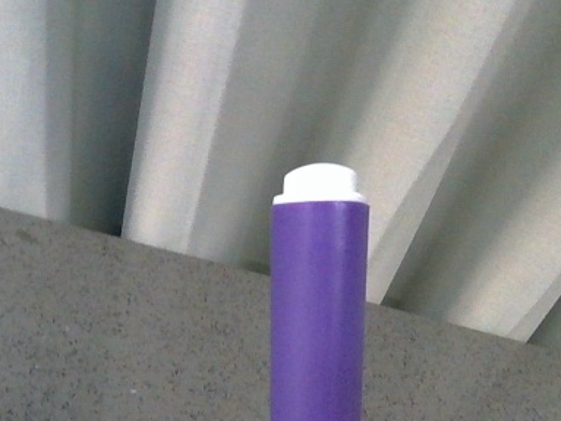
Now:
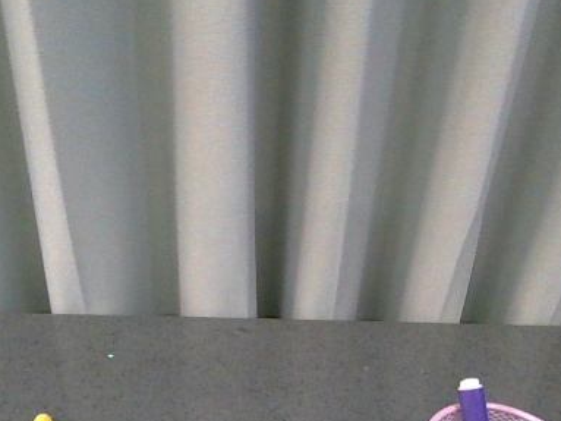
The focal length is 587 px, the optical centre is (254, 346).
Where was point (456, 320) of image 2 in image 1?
[377, 299]
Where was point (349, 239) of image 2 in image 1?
[230, 124]
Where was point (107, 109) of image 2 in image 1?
out of view
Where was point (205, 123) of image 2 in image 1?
out of view
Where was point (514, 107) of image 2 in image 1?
out of view
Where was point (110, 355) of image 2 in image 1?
out of view
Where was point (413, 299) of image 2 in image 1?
hidden
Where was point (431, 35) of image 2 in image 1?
out of view
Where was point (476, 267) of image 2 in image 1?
[427, 225]
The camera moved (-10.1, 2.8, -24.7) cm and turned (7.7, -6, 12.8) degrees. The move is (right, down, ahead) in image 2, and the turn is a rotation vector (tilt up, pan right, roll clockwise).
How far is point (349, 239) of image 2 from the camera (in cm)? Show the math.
In image 1: (230, 124)
Lens distortion: small
Corrected for the turn = (230, 124) rotated by (-7.7, 6, -12.8) degrees = (253, 214)
Disparity in x = 253 − 349 = -96 px
Pixels from centre = 253 − 254 = -1 px
Depth = (focal length × move right − pixels from centre × move ahead) / disparity = (587 × (-10.1) − (-1) × (-24.7)) / (-96) = (-5928.7 − 24.7) / (-96) = -5953.4 / (-96) = 62.0 cm
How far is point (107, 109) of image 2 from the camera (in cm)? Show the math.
In image 1: out of view, so can't triangulate
Depth by eye ≈ 54.6 cm
